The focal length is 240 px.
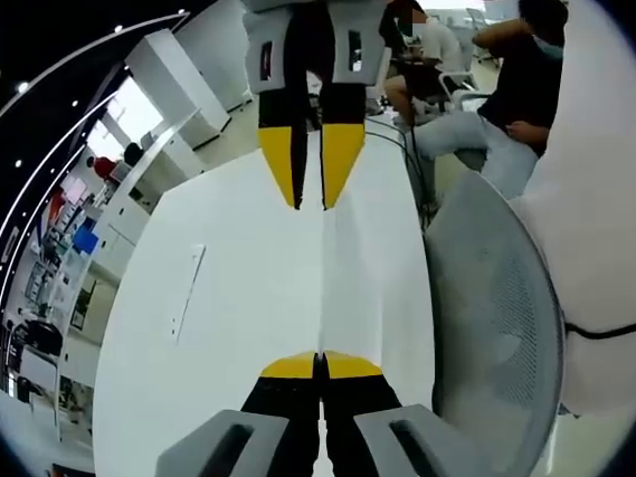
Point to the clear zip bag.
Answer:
(322, 286)

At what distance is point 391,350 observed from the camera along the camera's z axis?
0.319 m

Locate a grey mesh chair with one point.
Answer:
(500,308)

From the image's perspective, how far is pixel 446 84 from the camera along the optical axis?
1199mm

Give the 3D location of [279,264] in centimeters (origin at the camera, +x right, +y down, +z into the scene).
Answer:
(-8.1, 5.5, 50.1)

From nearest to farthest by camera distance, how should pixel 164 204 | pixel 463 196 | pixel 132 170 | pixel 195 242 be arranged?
pixel 463 196 → pixel 195 242 → pixel 164 204 → pixel 132 170

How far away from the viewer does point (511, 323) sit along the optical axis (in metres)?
0.197

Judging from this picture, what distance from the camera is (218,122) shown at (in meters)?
3.646

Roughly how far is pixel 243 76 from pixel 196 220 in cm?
441.3

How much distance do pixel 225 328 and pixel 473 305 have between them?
0.467 meters

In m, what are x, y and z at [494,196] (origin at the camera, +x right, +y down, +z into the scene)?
(0.229, -0.056, 0.241)

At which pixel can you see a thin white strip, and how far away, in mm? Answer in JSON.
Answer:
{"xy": [184, 294], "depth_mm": 568}

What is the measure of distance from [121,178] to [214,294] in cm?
375.7

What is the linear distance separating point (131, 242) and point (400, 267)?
2.573 metres

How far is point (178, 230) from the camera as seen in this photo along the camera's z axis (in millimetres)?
784

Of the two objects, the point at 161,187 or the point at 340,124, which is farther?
the point at 161,187

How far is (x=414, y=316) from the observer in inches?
13.20

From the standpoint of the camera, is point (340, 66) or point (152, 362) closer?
point (340, 66)

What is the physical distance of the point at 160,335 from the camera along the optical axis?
51.7 centimetres

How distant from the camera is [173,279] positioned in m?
0.624

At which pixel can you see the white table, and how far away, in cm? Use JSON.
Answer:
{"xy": [231, 308], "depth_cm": 48.1}
